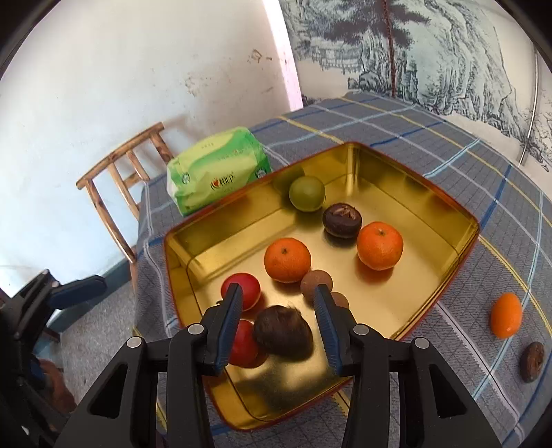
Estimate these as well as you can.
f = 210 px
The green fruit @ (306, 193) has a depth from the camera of 20.7 centimetres.
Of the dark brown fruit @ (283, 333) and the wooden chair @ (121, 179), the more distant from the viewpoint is the wooden chair.
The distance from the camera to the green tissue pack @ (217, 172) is 24.3 centimetres.
